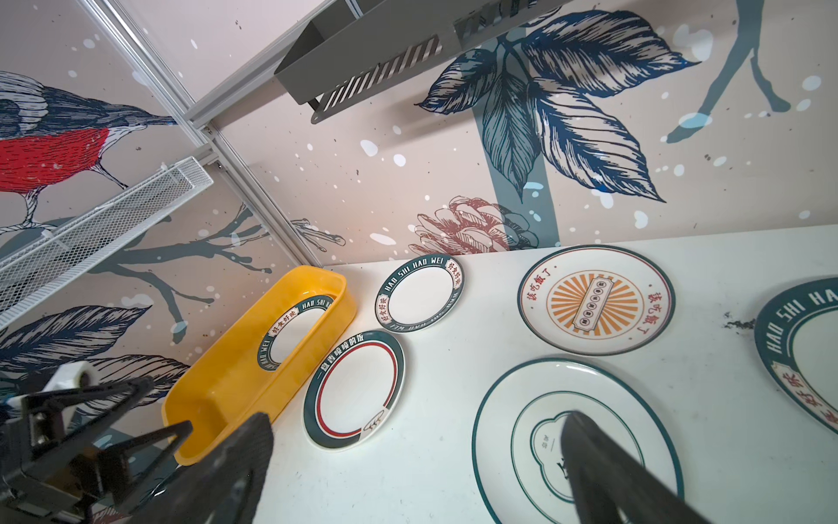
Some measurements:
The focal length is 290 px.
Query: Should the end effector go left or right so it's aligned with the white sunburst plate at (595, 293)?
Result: My answer: right.
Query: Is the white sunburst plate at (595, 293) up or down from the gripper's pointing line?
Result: Move down.
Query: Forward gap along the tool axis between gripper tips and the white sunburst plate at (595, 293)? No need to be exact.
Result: Looks like 28 cm.
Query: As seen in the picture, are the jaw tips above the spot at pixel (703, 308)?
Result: No.
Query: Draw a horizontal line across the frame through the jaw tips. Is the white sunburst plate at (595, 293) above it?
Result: Yes.
